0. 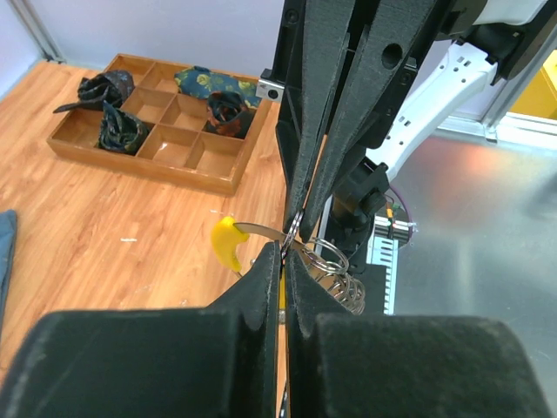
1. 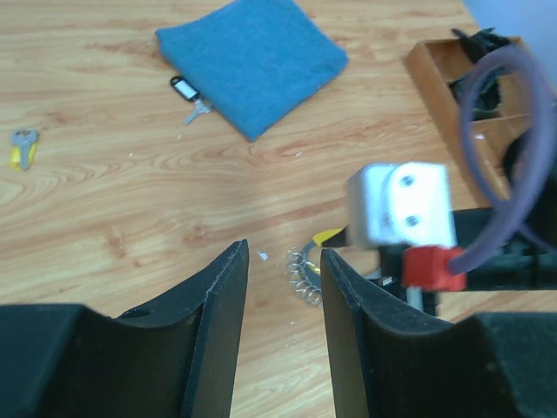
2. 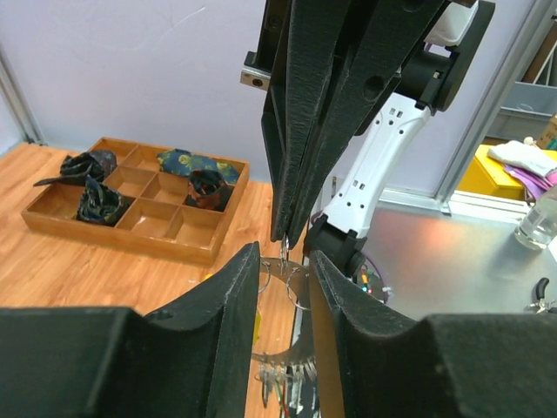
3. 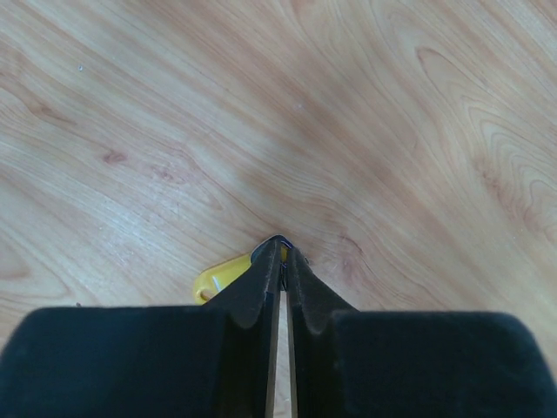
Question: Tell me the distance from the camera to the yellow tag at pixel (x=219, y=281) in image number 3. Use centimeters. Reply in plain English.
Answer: The camera is separated from the yellow tag at pixel (x=219, y=281) in image number 3 by 15.7cm.

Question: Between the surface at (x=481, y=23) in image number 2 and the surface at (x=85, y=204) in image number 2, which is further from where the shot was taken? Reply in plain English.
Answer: Between the surface at (x=85, y=204) in image number 2 and the surface at (x=481, y=23) in image number 2, the object deeper in the scene is the surface at (x=85, y=204) in image number 2.

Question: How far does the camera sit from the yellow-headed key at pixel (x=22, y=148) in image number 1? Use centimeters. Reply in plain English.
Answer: Looking through the camera, the yellow-headed key at pixel (x=22, y=148) in image number 1 is about 38.9cm away.

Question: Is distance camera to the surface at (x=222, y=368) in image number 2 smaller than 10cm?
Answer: Yes.

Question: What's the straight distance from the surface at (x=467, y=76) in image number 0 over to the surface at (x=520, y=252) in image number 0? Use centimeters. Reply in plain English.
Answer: The estimated distance from the surface at (x=520, y=252) in image number 0 to the surface at (x=467, y=76) in image number 0 is 31.5cm.

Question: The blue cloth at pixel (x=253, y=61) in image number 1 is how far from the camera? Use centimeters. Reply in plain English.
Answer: The depth of the blue cloth at pixel (x=253, y=61) in image number 1 is 51.1cm.

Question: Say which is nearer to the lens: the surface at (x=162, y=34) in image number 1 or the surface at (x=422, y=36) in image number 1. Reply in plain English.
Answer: Comparing the surface at (x=162, y=34) in image number 1 with the surface at (x=422, y=36) in image number 1, the nearer to the camera is the surface at (x=162, y=34) in image number 1.

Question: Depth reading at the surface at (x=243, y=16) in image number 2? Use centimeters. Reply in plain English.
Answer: Seen from the camera, the surface at (x=243, y=16) in image number 2 lies at a depth of 61.4cm.

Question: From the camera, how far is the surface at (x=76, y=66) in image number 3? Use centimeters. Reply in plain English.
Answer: The camera sees the surface at (x=76, y=66) in image number 3 at a depth of 13.9cm.

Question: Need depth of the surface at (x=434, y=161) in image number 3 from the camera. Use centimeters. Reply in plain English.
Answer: The camera sees the surface at (x=434, y=161) in image number 3 at a depth of 16.3cm.

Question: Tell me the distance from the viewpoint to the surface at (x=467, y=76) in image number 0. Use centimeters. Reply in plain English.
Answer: From where the picture was taken, the surface at (x=467, y=76) in image number 0 is about 42.4cm away.

